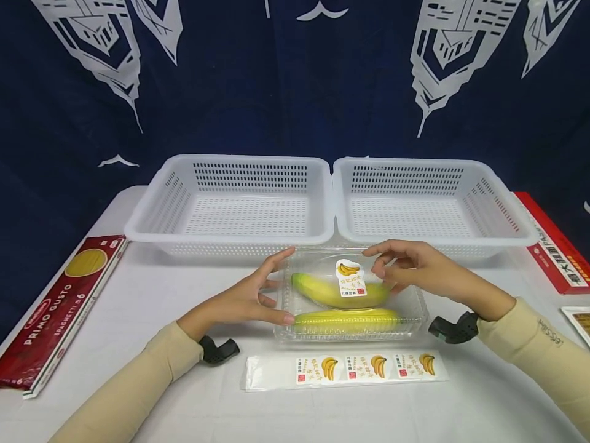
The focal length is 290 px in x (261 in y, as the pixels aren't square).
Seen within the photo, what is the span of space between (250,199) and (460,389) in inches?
21.57

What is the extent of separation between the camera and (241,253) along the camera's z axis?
56.2cm

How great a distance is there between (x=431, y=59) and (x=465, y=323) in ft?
1.487

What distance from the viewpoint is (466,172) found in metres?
0.638

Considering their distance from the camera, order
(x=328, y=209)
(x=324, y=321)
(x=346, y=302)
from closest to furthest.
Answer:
(x=324, y=321), (x=346, y=302), (x=328, y=209)

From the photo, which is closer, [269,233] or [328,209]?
[328,209]

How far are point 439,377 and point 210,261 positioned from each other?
439mm

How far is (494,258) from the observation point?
0.555m

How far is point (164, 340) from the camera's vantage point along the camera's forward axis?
1.209 feet

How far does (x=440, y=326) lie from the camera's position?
359 mm

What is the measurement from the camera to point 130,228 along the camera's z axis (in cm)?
50.0

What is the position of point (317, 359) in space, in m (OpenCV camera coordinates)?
(0.033, 0.227, 0.433)

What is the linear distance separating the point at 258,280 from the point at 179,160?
0.374 m

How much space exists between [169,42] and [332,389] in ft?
2.017

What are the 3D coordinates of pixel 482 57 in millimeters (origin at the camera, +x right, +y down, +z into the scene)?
(301, -293, 451)

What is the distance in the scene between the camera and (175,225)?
2.042ft

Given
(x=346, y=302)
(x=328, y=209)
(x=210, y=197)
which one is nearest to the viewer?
(x=346, y=302)

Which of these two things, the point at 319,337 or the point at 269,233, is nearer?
the point at 319,337

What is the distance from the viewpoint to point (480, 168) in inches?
24.35

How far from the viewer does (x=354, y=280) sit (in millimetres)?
437

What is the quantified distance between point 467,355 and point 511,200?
338 millimetres

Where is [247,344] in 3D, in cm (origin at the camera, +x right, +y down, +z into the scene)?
(-7.3, 21.3, 46.1)
